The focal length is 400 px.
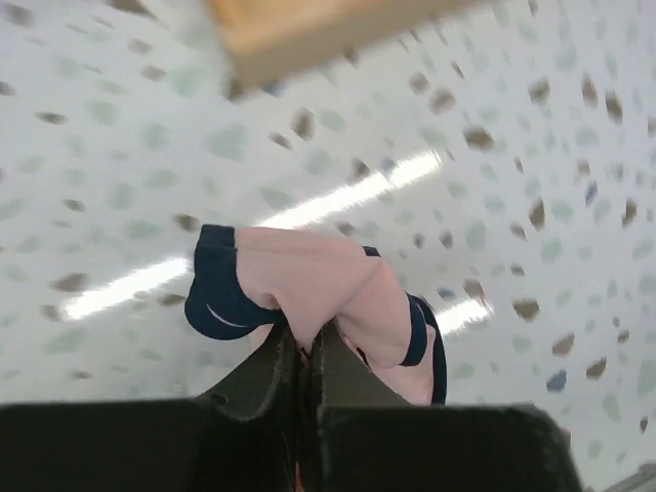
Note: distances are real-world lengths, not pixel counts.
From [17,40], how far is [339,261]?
284 mm

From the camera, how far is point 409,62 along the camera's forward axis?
28.7 cm

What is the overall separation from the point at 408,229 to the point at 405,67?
117mm

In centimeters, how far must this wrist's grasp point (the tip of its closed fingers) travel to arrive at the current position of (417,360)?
4.5

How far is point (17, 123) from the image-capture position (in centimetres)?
25.8

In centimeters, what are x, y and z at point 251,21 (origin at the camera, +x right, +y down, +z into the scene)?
(-4.7, -12.9, 22.4)

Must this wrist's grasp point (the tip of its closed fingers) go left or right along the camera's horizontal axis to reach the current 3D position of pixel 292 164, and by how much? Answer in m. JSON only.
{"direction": "left", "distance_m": 0.021}

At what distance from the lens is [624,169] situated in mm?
300

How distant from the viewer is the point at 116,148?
264 mm

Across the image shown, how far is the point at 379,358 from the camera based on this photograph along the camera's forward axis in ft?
0.476

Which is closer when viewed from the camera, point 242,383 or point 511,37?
point 242,383

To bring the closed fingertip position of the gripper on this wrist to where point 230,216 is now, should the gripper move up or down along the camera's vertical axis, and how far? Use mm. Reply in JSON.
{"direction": "up", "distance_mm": 46}

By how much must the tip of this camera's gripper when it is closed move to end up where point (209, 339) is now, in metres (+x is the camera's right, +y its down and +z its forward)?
(-0.074, 0.035, 0.114)

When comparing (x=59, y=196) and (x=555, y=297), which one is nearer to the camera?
(x=59, y=196)

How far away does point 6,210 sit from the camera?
10.02 inches

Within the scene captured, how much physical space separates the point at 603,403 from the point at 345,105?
0.284 m

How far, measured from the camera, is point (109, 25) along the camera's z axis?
10.53 inches

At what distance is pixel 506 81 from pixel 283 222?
196mm

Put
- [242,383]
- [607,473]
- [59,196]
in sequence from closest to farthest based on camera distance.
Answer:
1. [242,383]
2. [59,196]
3. [607,473]

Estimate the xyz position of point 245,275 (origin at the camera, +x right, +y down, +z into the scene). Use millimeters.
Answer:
(-28, 8, 126)

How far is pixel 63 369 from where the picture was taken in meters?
0.253

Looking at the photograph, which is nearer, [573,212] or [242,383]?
[242,383]

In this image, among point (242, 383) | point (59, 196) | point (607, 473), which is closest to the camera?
point (242, 383)

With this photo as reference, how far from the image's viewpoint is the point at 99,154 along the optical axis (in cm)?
26.2

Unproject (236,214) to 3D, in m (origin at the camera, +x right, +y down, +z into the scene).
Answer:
(-0.066, -0.023, 0.269)

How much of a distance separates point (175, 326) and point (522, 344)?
0.240 metres

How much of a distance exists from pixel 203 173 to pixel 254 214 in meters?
0.044
